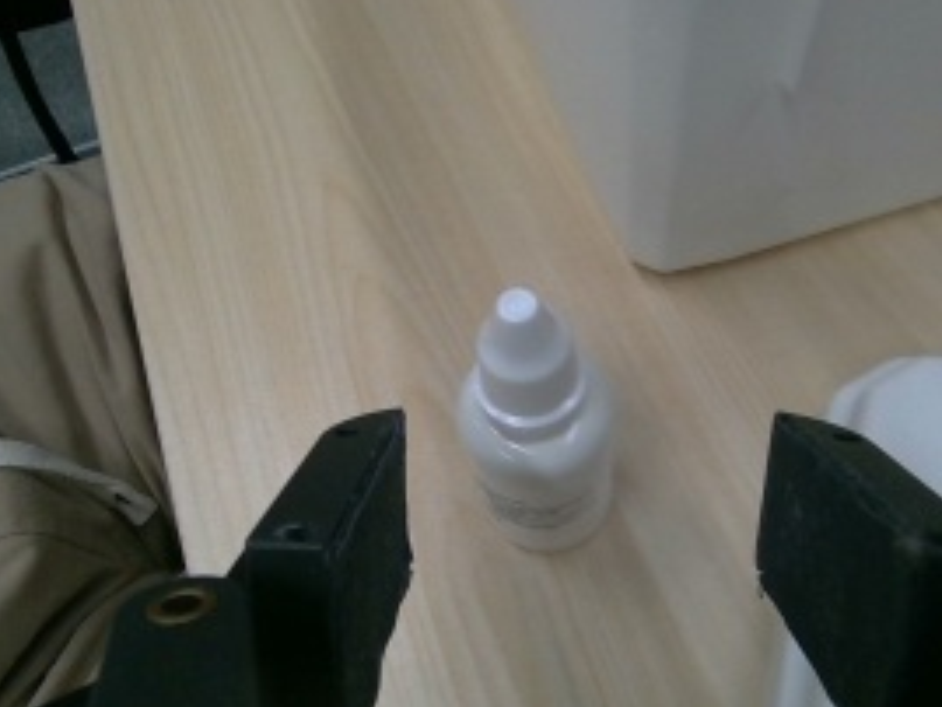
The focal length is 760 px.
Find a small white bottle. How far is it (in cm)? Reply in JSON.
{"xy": [534, 397], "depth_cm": 13.1}
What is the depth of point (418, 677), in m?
0.179
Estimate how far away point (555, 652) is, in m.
0.178
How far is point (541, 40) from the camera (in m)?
0.238
